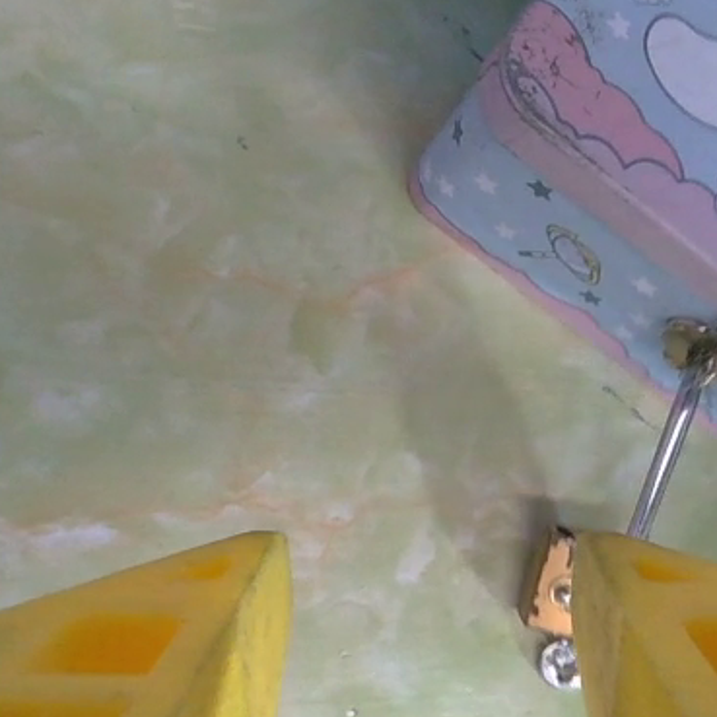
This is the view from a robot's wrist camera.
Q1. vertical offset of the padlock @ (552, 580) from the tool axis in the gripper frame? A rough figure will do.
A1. 0.10 metres down.

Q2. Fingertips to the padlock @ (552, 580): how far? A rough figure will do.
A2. ~0.13 metres.

